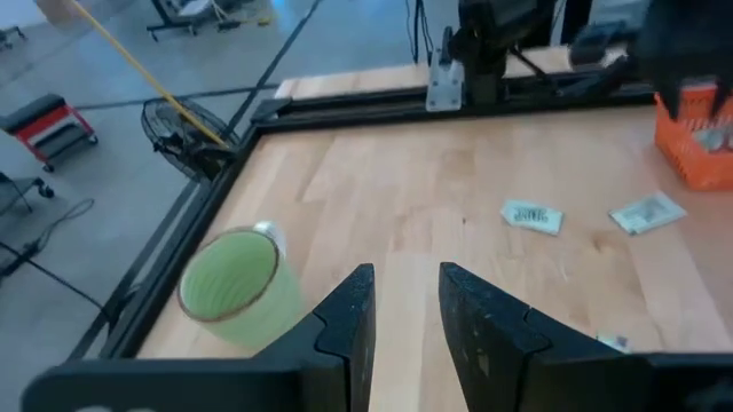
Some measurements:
To center the green mug at [229, 285] on the gripper's axis, what sideways and vertical motion is required? A rough figure will do. Answer in a sentence.
Answer:
It needs 141 millimetres left and 129 millimetres down.
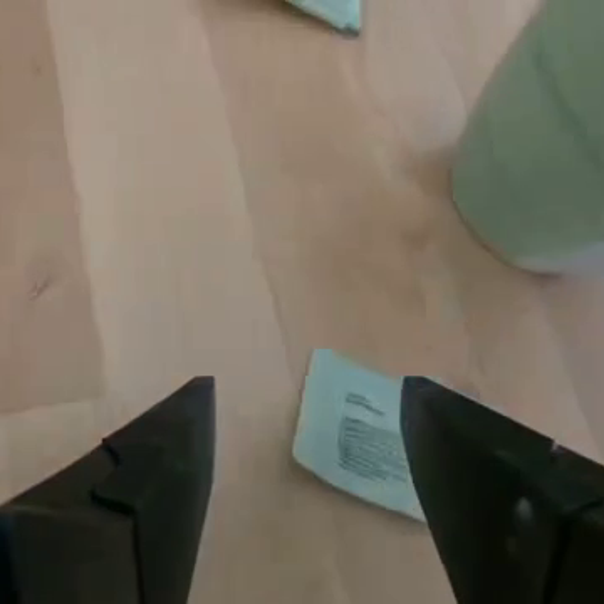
To center the sachet at [358, 435] on the gripper's axis, what sideways and vertical motion is required? A rough figure will do. Answer in a sentence.
Answer:
It needs 16 millimetres right and 24 millimetres down.
